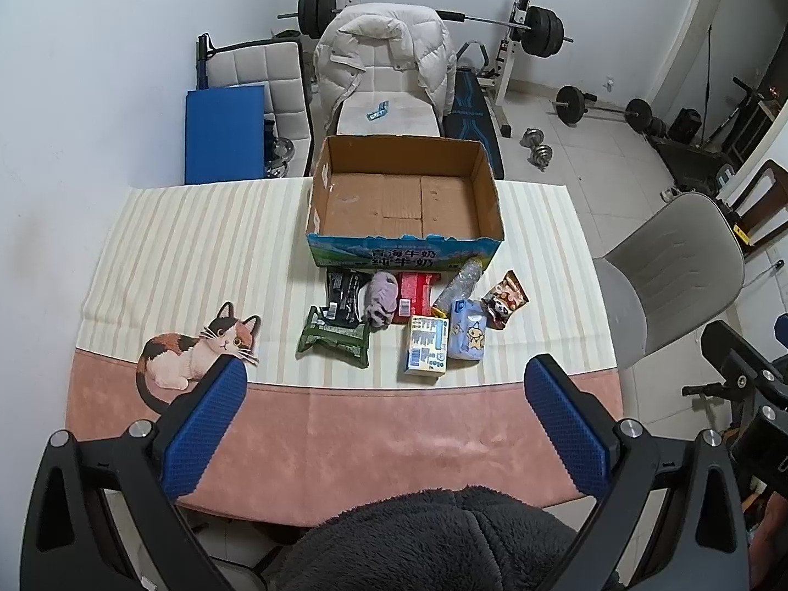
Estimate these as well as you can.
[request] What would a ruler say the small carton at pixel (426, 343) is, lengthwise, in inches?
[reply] 4 inches end to end.
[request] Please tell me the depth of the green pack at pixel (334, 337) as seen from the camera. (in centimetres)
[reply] Close to 54 centimetres.
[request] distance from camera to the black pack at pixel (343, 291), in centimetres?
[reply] Approximately 61 centimetres.
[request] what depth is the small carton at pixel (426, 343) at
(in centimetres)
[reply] It's 54 centimetres away.
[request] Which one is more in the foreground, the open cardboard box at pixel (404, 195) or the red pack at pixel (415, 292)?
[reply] That would be the red pack.
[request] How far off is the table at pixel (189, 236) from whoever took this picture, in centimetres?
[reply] Roughly 68 centimetres from the viewpoint.
